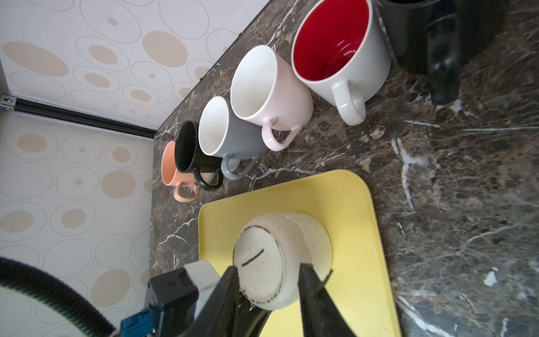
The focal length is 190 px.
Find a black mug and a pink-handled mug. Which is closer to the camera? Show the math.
Black mug: at (438, 32), depth ≈ 12.7 cm
Pink-handled mug: at (270, 96), depth ≈ 20.0 cm
Comparison: 12.7 < 20.0
Closer to the camera: black mug
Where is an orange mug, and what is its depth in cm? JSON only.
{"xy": [188, 181], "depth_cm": 39.8}
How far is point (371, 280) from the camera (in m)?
0.203
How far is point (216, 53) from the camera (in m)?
0.521
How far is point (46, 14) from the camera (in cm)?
39.1
